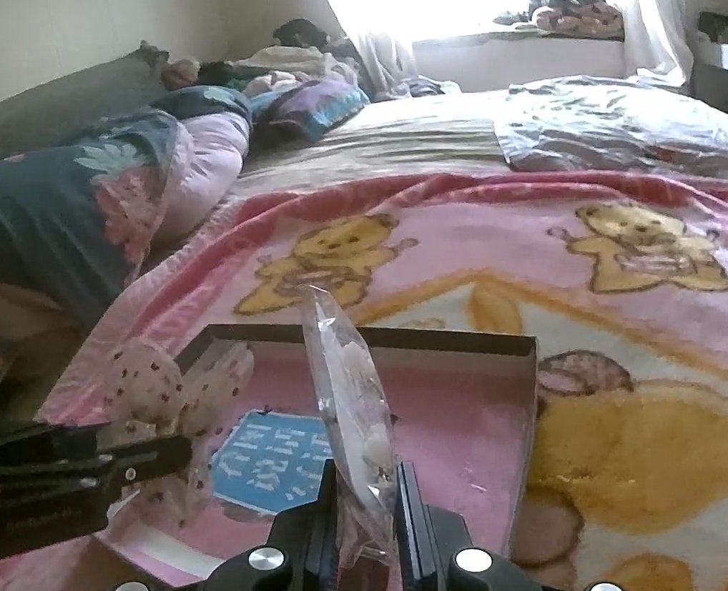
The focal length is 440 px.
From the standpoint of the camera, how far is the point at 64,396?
0.435 m

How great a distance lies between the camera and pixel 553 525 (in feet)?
0.677

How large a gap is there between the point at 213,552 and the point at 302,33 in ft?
9.069

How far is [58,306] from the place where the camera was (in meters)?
0.494

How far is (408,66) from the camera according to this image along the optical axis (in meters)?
2.415

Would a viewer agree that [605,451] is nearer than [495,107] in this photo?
Yes

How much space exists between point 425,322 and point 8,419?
1.894 feet

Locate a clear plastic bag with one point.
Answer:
(355, 398)

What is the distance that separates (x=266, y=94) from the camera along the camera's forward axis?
1.345 m

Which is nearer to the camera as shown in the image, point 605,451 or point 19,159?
point 605,451

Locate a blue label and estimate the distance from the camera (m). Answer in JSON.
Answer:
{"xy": [265, 473], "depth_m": 0.282}

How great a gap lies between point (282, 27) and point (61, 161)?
7.663 feet

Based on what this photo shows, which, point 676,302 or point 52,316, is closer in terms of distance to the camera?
point 676,302

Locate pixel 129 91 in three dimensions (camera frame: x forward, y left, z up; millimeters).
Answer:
(1598, 1016, 945)

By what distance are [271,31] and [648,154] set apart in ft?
8.358

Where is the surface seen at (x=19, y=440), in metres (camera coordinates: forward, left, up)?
(0.165, 0.178, -0.065)

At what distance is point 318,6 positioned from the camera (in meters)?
2.301

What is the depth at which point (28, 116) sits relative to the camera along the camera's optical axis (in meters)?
1.195

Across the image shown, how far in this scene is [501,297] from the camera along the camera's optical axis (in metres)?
0.395

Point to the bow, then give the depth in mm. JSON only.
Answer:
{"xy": [158, 398], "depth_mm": 202}
